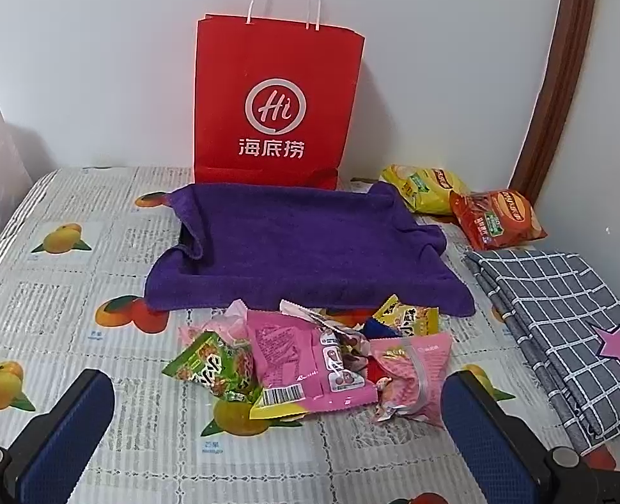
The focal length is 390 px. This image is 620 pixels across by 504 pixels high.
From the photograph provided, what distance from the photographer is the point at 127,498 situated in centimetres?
23.4

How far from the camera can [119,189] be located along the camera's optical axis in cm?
57.6

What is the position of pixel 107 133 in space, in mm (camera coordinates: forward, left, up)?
(600, 351, 210)

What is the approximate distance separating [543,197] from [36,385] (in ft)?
3.154

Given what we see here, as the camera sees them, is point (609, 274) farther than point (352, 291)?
Yes

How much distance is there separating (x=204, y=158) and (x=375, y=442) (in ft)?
1.463

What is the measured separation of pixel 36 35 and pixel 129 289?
47.7cm

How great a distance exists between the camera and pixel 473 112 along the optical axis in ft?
2.337

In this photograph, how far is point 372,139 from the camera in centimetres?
71.0

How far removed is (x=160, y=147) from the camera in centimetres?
64.0

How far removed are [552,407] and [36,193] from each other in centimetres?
80.2

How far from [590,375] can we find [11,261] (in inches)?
29.41

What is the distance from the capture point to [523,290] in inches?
19.29

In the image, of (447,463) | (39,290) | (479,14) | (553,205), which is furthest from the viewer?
(553,205)

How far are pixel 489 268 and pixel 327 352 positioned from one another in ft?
1.041

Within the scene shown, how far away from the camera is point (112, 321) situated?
372 mm

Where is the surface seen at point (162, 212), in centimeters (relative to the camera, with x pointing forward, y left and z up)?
(54.4, 21.5, 5.9)

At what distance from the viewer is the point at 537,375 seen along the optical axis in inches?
15.78

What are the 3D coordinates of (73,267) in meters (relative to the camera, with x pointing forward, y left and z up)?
(0.420, 0.290, -0.017)

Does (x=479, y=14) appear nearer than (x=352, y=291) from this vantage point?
No

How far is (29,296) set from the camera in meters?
0.368

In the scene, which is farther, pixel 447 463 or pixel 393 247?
pixel 393 247

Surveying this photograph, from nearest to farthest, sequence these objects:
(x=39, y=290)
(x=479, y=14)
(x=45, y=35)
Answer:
(x=39, y=290) < (x=45, y=35) < (x=479, y=14)
